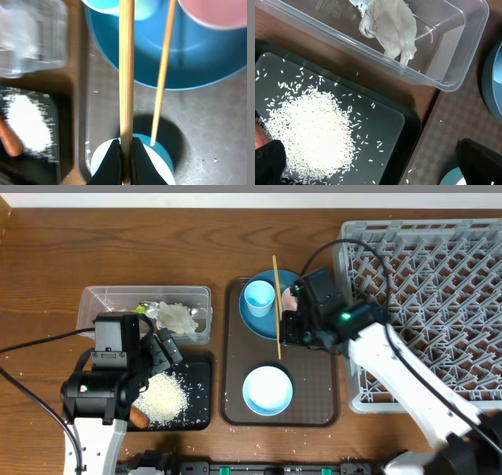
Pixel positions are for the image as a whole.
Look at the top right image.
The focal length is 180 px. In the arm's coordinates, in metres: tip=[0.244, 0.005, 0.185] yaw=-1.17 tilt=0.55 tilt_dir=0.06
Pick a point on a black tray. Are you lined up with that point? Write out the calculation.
Black tray: at (413, 123)
Spot straight below the gripper: (344, 113)
Offset right in the image: about 0.110 m
Offset up in the image: about -0.015 m
Image right, in the arm's axes = (cos(yaw), sin(yaw)) = (cos(-1.17), sin(-1.17)) = (0.390, -0.921)
Image up, in the arm's axes = (-sin(yaw), cos(yaw)) = (0.921, 0.390)
Move = offset right * image right + offset up * image up = 0.110 * (0.390, -0.921) + (-0.015) * (0.921, 0.390) = (0.029, -0.107) m
Target = tip + move = (0.244, 0.005) + (0.029, -0.107) = (0.273, -0.102) m
Length of the move = sqrt(0.029^2 + (-0.107)^2) = 0.111 m
Lined up (within 0.02 m)? 0.111 >= 0.02, so no
